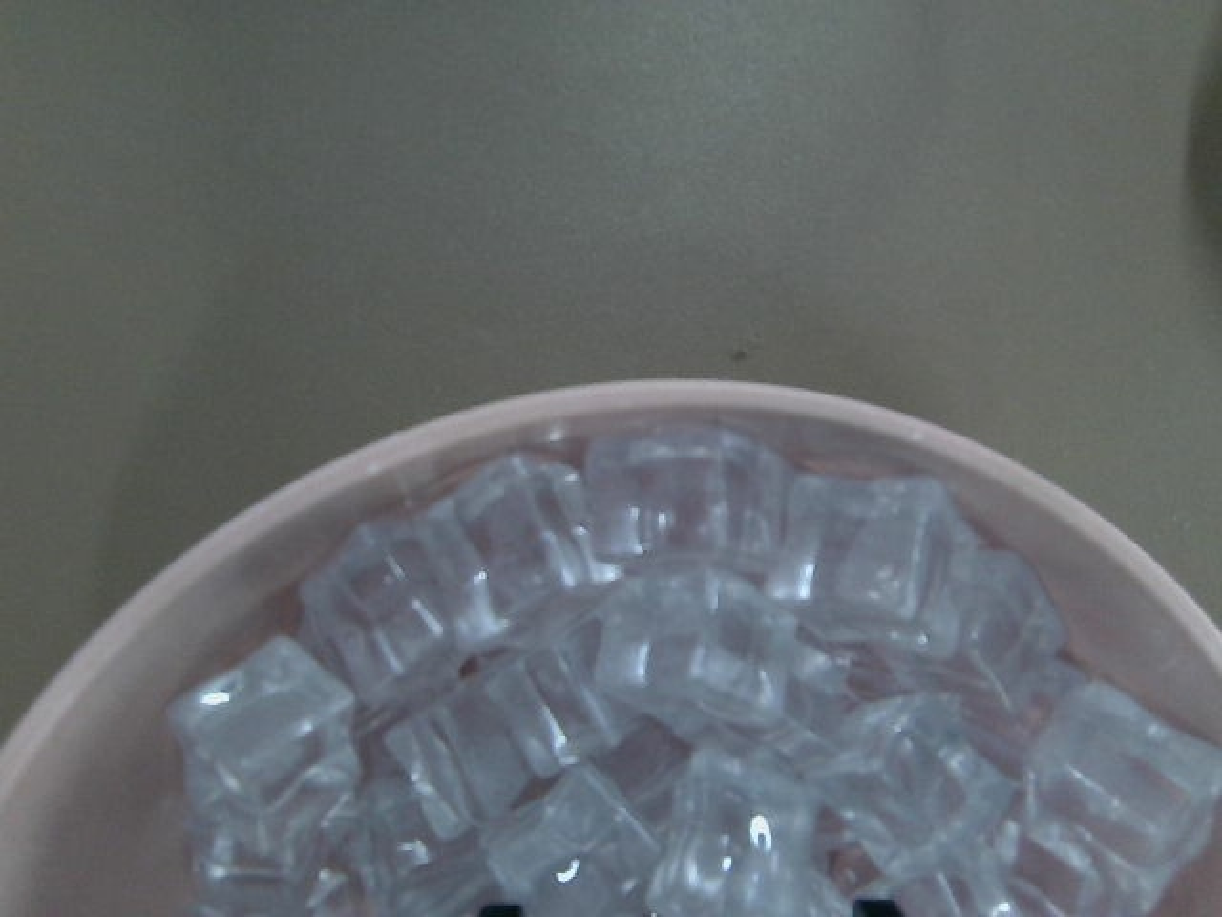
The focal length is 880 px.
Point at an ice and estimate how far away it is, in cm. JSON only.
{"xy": [676, 491], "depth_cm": 16.5}
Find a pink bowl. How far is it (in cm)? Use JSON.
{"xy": [90, 801], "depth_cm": 19.5}
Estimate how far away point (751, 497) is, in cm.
16.6
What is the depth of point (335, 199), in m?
0.206
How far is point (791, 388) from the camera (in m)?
0.216
